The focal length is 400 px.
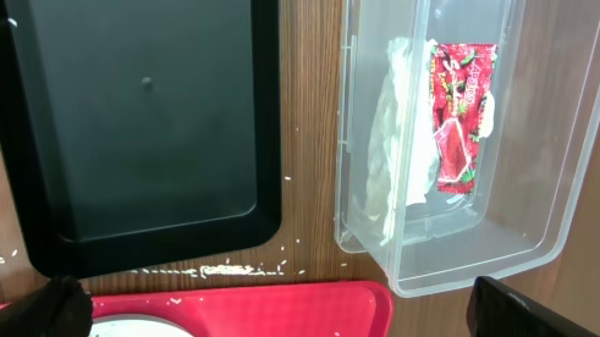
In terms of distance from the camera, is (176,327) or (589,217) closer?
(176,327)

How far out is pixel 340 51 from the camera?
0.341 meters

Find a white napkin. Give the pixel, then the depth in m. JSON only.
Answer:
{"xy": [395, 145], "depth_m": 0.297}

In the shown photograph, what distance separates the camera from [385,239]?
0.318m

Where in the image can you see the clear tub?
(572, 120)

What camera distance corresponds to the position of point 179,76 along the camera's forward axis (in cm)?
29.6

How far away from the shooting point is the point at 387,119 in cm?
30.5

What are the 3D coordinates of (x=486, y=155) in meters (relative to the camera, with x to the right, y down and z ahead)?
(0.200, -0.014, 0.434)

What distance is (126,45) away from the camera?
27.6cm

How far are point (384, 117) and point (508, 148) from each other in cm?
19.1

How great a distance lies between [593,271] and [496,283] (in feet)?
1.863

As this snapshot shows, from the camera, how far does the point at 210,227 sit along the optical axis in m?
0.346

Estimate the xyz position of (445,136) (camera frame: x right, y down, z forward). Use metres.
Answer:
(0.127, -0.029, 0.354)

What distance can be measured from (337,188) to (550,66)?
0.724 ft

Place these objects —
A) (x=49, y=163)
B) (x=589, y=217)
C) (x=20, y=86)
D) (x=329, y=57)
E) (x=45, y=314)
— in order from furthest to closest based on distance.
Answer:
(x=589, y=217) > (x=329, y=57) > (x=49, y=163) > (x=20, y=86) > (x=45, y=314)

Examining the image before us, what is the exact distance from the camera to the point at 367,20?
0.327m

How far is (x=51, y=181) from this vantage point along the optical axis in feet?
0.943

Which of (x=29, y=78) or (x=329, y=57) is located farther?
(x=329, y=57)

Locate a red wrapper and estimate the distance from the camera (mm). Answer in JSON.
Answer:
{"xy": [456, 114], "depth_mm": 350}

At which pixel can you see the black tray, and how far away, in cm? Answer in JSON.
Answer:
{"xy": [132, 95], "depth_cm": 28.9}

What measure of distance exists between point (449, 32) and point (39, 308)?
385mm
